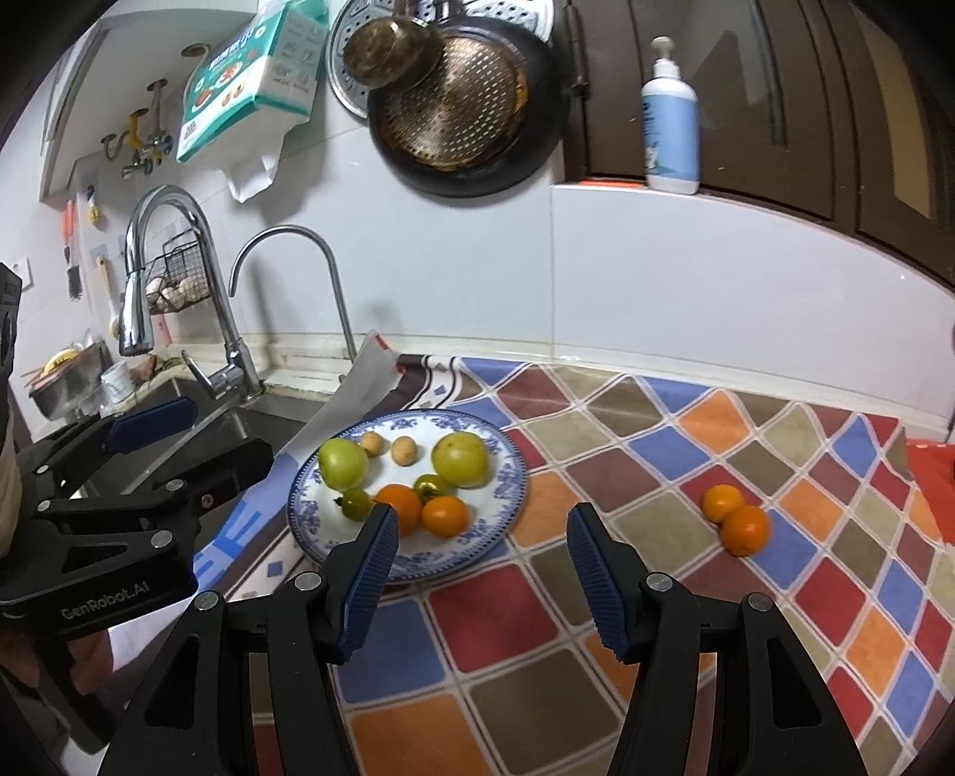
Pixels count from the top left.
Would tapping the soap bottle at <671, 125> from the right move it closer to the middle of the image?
Yes
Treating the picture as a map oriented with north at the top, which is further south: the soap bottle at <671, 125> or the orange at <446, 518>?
The orange
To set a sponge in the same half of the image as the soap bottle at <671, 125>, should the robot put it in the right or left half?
Right
